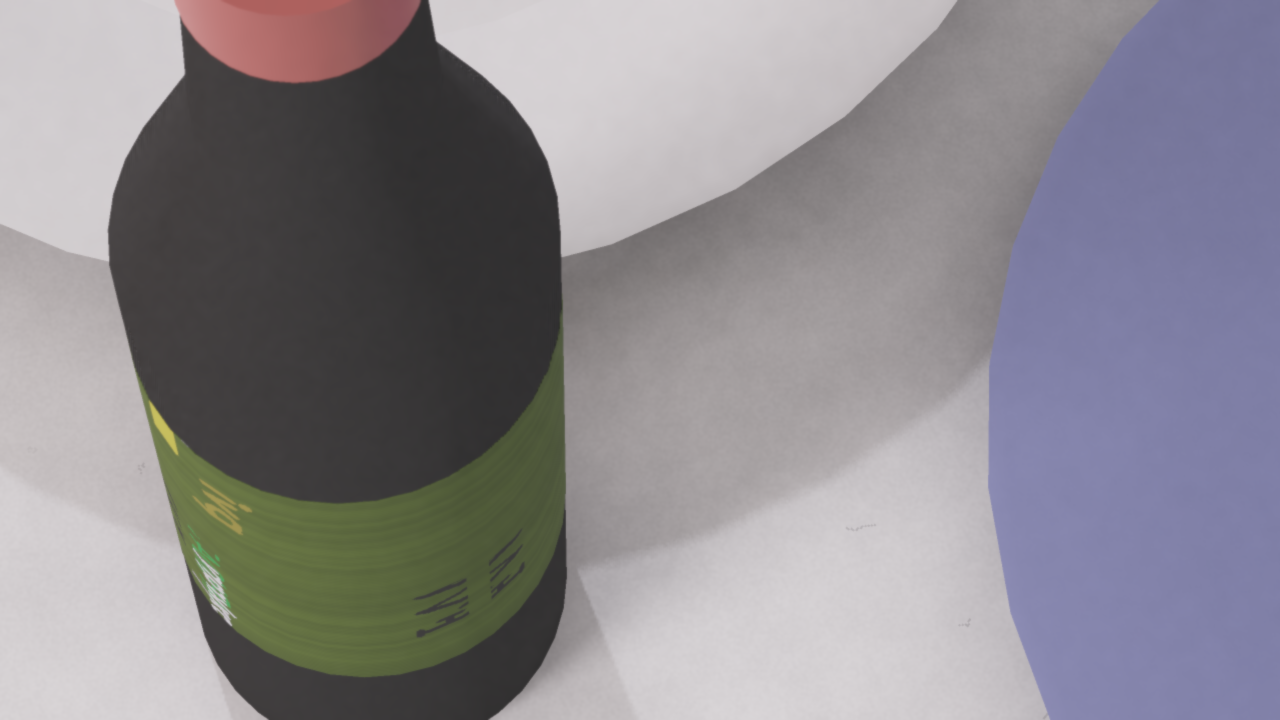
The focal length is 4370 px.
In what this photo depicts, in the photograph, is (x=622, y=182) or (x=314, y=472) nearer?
(x=314, y=472)

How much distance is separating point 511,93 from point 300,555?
0.465 ft

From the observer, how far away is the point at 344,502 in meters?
0.59

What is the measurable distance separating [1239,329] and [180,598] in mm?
178

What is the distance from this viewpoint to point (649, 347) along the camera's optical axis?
722mm

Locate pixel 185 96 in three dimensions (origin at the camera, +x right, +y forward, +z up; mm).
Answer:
(-57, 545, 33)

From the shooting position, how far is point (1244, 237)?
0.72m

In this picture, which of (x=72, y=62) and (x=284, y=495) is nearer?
(x=284, y=495)

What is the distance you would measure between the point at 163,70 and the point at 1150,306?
169mm

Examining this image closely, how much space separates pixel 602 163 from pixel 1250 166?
0.11m

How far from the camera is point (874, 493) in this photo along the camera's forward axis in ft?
2.34

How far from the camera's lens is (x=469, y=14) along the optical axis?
741mm

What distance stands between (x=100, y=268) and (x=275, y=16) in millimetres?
245

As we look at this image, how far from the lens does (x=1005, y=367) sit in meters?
0.70

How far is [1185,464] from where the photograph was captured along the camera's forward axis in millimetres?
705

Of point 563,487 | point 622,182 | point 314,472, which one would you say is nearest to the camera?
point 314,472

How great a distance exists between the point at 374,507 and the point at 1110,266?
0.17 metres

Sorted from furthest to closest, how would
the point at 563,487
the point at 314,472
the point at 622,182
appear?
1. the point at 622,182
2. the point at 563,487
3. the point at 314,472

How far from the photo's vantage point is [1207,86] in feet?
2.38

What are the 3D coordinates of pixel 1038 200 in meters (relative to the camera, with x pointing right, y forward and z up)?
(0.065, 0.714, 0.026)

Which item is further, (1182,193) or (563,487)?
(1182,193)

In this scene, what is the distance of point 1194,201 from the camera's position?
2.361 ft

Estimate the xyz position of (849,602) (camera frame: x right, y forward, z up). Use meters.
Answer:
(0.034, 0.706, -0.039)
